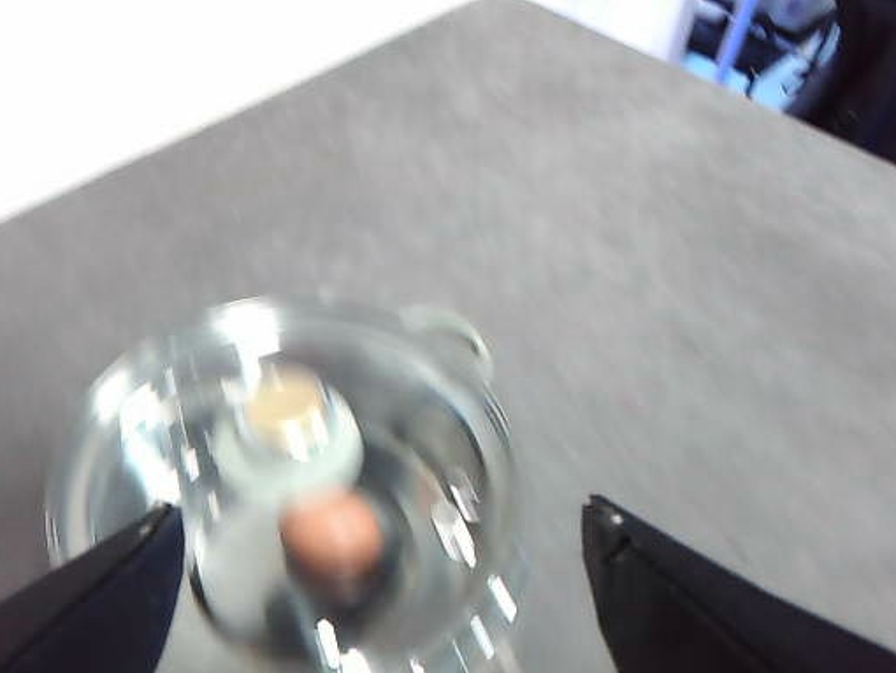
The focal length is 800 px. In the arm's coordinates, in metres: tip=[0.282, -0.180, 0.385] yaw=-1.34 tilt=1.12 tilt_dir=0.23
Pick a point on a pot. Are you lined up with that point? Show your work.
Pot: pixel (285, 505)
Where the gripper would land if it went straight down: below the image
Gap right in the image: about -0.044 m
Gap up in the image: about 0.135 m
Image right, in the arm's axes = (cos(yaw), sin(yaw)) = (cos(-1.34), sin(-1.34)) = (0.229, -0.973)
Image up, in the arm's axes = (-sin(yaw), cos(yaw)) = (0.973, 0.229)
Move = gap right * image right + gap up * image up = -0.044 * (0.229, -0.973) + 0.135 * (0.973, 0.229) = (0.121, 0.074) m
New position = tip + move = (0.282, -0.180) + (0.121, 0.074) = (0.403, -0.106) m
Length of the move = sqrt(0.121^2 + 0.074^2) = 0.142 m
Lined up (within 0.02 m)? 0.142 >= 0.02, so no
